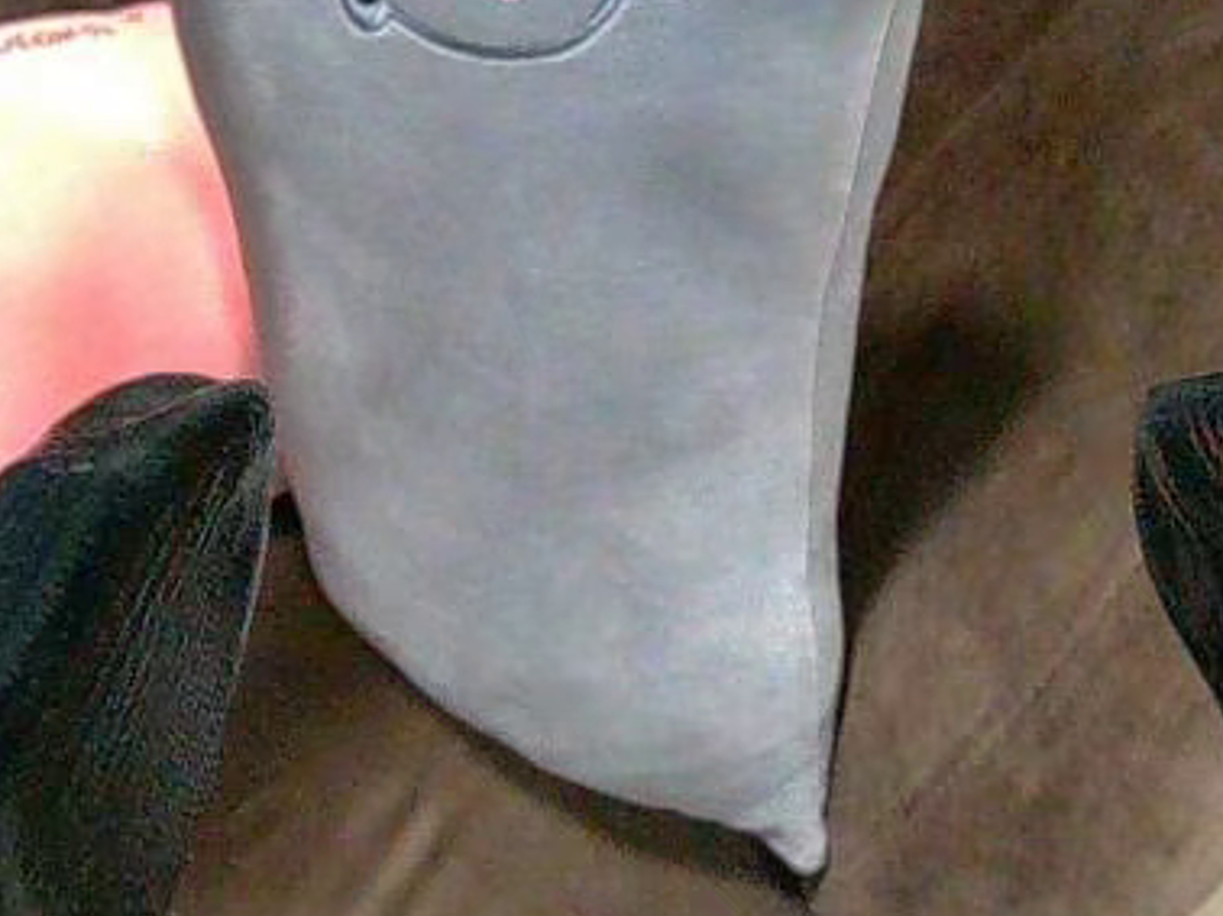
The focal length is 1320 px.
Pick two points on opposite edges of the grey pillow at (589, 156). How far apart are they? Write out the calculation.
Physical size: about 19.1 cm
Opposite edges: (201, 96), (872, 201)
Size in the image = sqrt((872 - 201)^2 + (201 - 96)^2) = 679 px
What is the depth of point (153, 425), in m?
0.085
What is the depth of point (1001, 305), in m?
0.466
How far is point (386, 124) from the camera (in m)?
0.343
